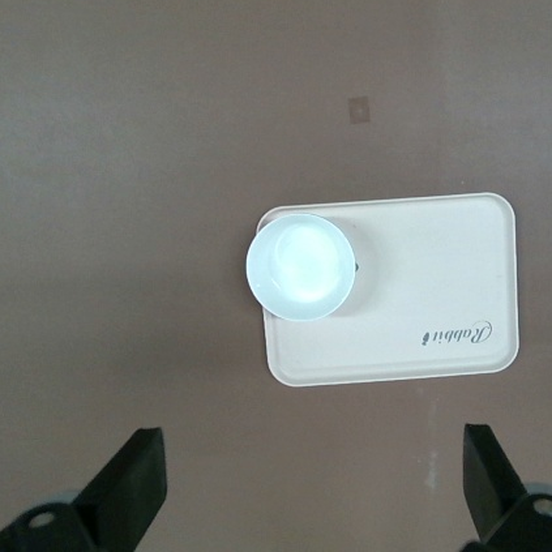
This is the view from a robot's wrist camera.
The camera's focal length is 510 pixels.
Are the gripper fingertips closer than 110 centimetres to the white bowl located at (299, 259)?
yes
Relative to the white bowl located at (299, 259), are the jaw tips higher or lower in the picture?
lower
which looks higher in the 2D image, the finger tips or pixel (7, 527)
the finger tips
